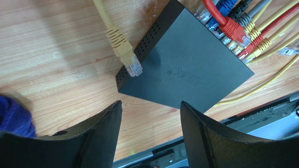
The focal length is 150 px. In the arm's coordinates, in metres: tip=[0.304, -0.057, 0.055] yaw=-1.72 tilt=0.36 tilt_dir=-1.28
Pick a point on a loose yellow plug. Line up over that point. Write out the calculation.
Loose yellow plug: at (128, 59)
Where the gripper would land: (144, 89)
Offset right in the picture ≈ -0.015 m
Offset up in the picture ≈ 0.044 m
Picture right, in the arm's axes = (cos(yaw), sin(yaw)) = (cos(-1.72), sin(-1.72)) = (-0.149, -0.989)
Picture up, in the arm's axes = (-sin(yaw), cos(yaw)) = (0.989, -0.149)
Move = offset right × picture right + offset up × picture up = -0.015 × (-0.149, -0.989) + 0.044 × (0.989, -0.149) = (0.046, 0.008) m
New position = tip + move = (0.304, -0.057) + (0.046, 0.008) = (0.350, -0.049) m
Distance to move = √(0.046² + 0.008²) = 0.047 m
Lined up before moving (within 0.02 m)? 0.047 ≥ 0.02, so no
